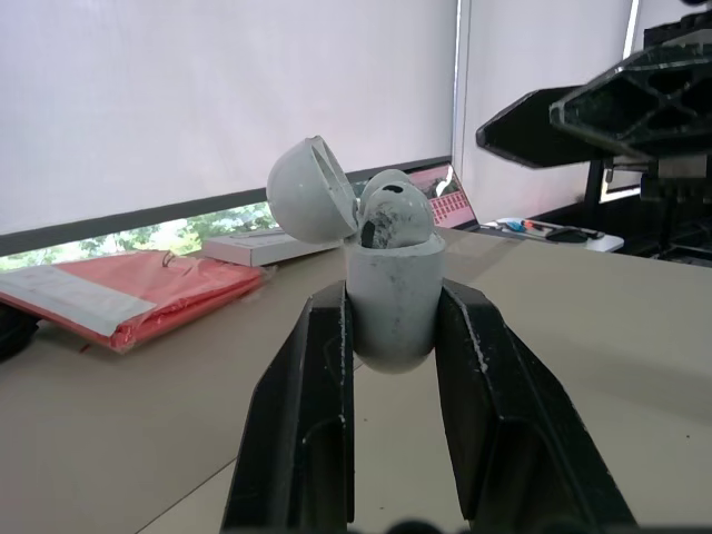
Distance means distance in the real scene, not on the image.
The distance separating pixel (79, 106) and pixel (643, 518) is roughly 77.3 centimetres.
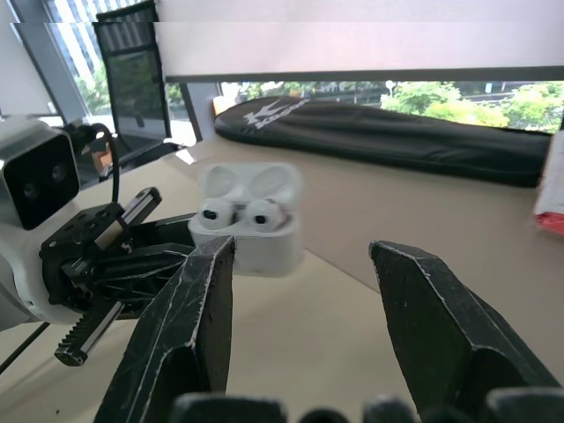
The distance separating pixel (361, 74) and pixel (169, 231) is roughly 76.3 centimetres.
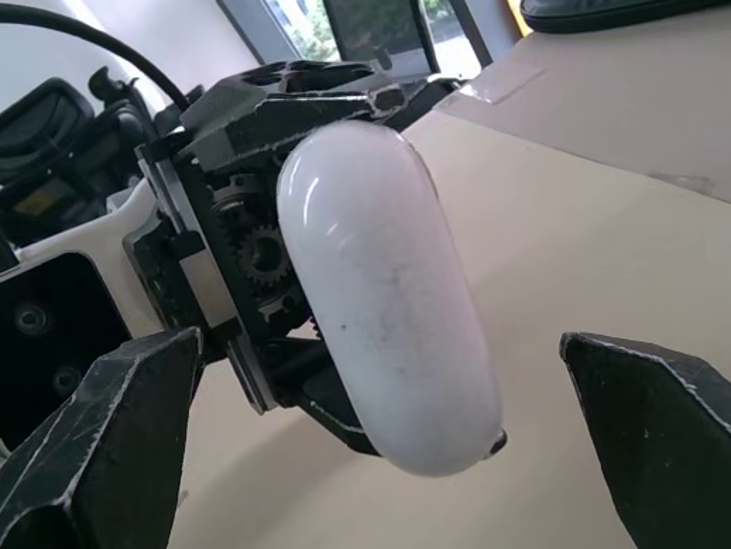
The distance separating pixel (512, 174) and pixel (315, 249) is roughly 37.1 centimetres.
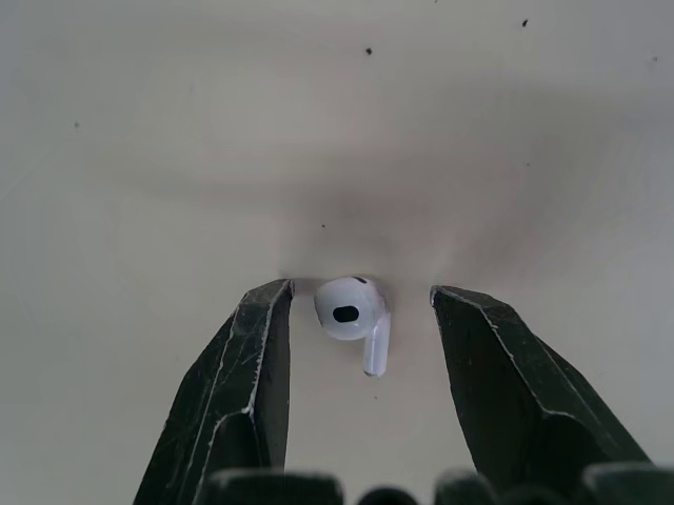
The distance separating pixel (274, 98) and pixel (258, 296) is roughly 4.5 centimetres.
